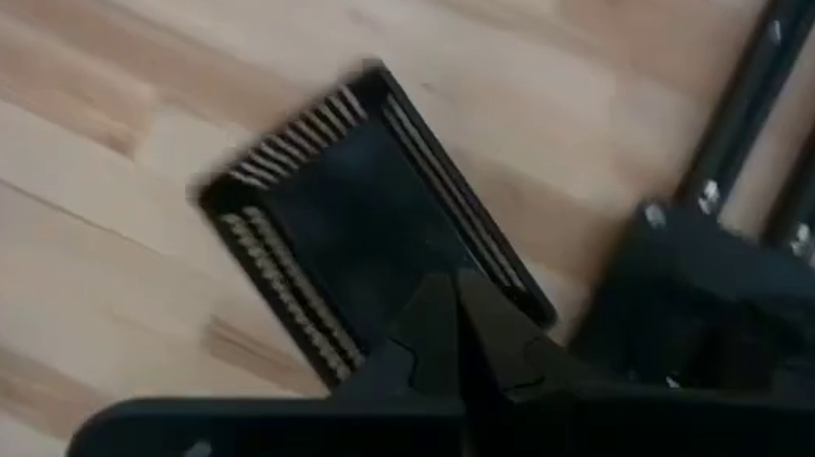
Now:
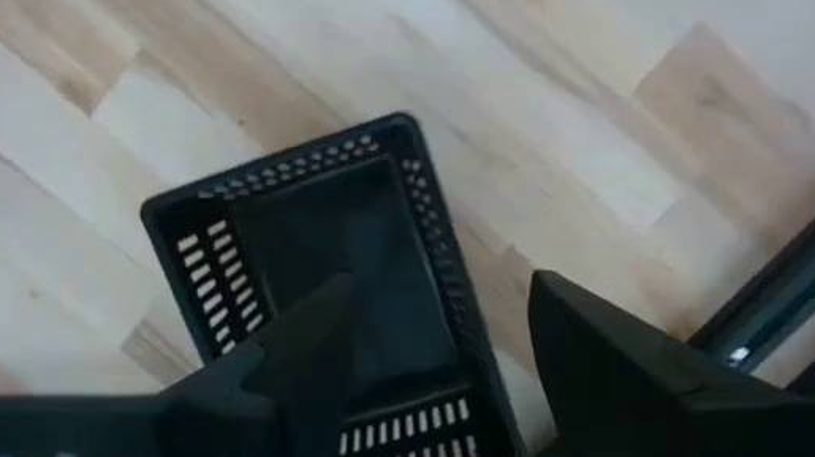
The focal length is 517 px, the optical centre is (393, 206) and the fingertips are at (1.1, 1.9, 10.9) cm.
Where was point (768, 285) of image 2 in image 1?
[716, 130]
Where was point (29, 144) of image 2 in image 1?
[89, 196]
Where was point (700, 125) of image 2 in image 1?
[616, 21]
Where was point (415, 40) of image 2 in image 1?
[373, 24]
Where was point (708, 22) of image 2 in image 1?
out of view
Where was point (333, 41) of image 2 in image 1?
[311, 45]
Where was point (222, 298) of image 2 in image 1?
[276, 267]
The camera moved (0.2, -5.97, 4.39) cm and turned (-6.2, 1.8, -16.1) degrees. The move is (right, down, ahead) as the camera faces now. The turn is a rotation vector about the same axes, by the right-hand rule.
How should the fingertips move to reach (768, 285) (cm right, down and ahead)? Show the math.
Same point in image 1: (716, 130)
Lens distortion: small
Corrected for the turn = (716, 130) rotated by (6.2, -1.8, 16.1) degrees = (714, 165)
Disparity in y = 165 - 285 = -120 px
Pixels from centre = 165 - 206 = -41 px
Depth = (focal length * move down - pixels from centre * move ahead) / disparity = (517 * (-5.97) - (-41) * 4.39) / (-120) = (-3086.49 - (-179.99)) / (-120) = -2906.5 / (-120) = 24.2 cm
Right of the camera ≈ 17.8 cm
Down from the camera ≈ 3.7 cm
Offset = (right, down, depth) - fingertips = (17.8, 3.7, 24.2) - (1.1, 1.9, 10.9) = (16.7, 1.8, 13.3) cm
Would the fingertips close on that exact spot? no
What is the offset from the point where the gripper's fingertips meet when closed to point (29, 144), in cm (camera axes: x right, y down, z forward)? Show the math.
Same point in image 1: (89, 196)
Lens distortion: small
Corrected for the turn = (89, 196) rotated by (6.2, -1.8, 16.1) degrees = (85, 50)
Disparity in y = 50 - 144 = -94 px
Pixels from centre = 50 - 206 = -156 px
Depth = (focal length * move down - pixels from centre * move ahead) / disparity = (517 * (-5.97) - (-156) * 4.39) / (-94) = (-3086.49 - (-684.84)) / (-94) = -2401.65 / (-94) = 25.5 cm
Right of the camera ≈ -18.3 cm
Down from the camera ≈ -3.1 cm
Offset = (right, down, depth) - fingertips = (-18.3, -3.1, 25.5) - (1.1, 1.9, 10.9) = (-19.4, -5.0, 14.6) cm
Would the fingertips close on that exact spot? no
